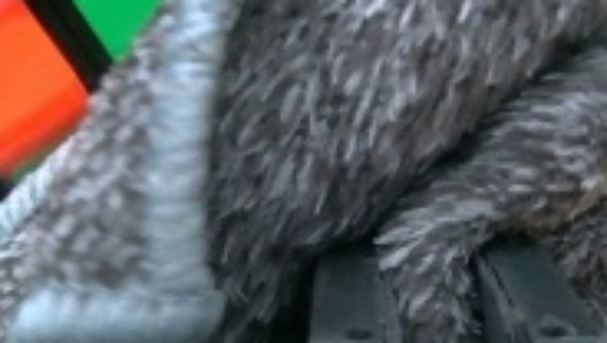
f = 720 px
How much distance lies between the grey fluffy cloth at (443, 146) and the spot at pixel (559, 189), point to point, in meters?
0.015 m
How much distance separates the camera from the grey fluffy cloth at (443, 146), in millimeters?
86 mm
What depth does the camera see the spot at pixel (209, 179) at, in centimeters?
7.9 cm
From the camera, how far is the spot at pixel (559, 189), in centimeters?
8.6 cm
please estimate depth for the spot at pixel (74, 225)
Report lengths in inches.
3.1 in
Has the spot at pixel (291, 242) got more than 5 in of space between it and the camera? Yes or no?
no
